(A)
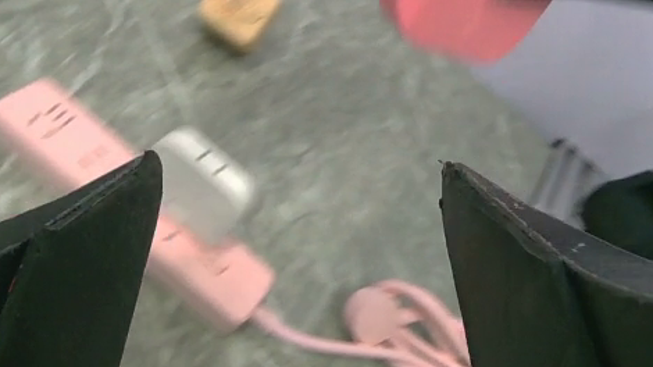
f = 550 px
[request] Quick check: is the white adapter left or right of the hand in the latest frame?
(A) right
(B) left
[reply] (B)
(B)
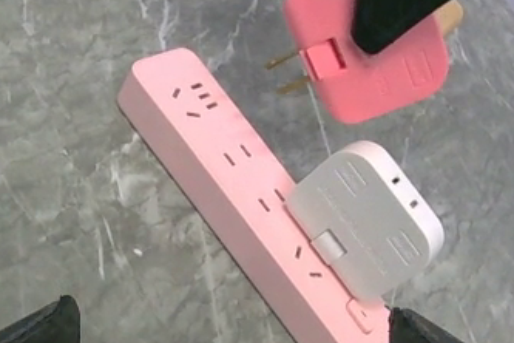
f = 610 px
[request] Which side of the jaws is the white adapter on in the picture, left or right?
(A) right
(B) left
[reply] (A)
